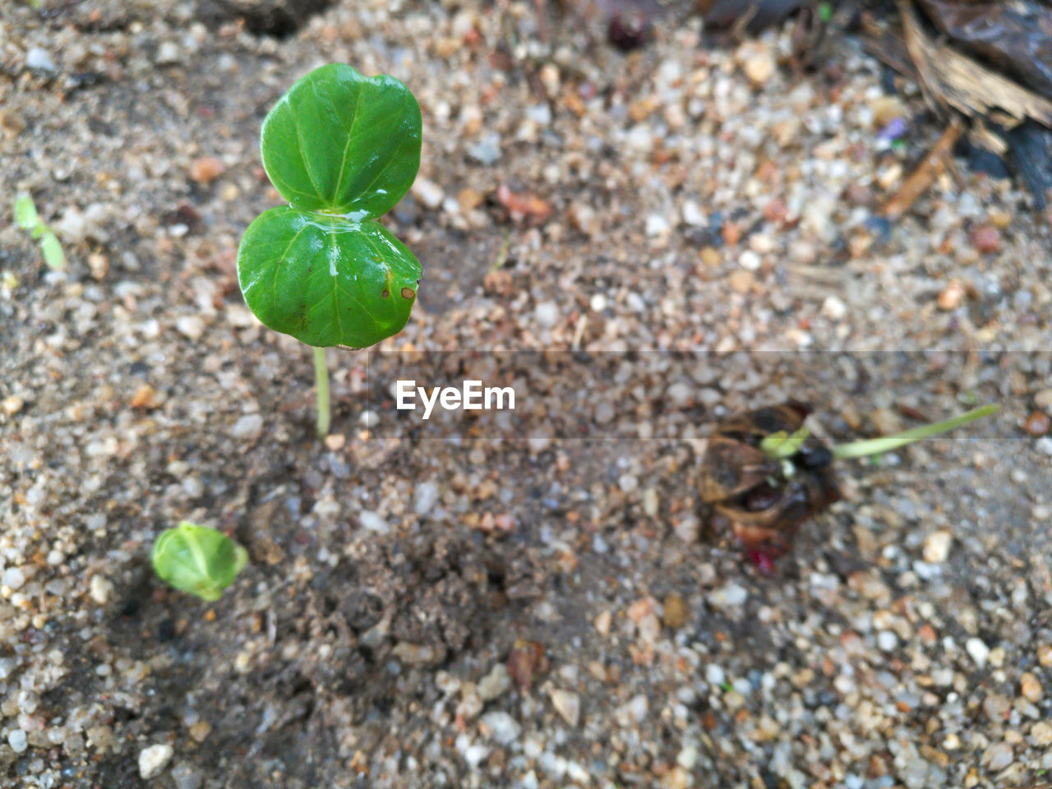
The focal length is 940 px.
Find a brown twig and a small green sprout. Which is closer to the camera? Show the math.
Brown twig: at (925, 172), depth ~ 16.3 cm
Small green sprout: at (335, 214), depth ~ 11.2 cm
Compare the depths: 11.2 < 16.3
Closer: small green sprout
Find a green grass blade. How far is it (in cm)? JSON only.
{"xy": [910, 435], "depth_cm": 14.0}
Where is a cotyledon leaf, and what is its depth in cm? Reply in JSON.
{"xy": [326, 278], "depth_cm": 10.6}
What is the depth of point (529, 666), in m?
0.13
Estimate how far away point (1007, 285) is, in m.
0.16
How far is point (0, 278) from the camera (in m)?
0.14
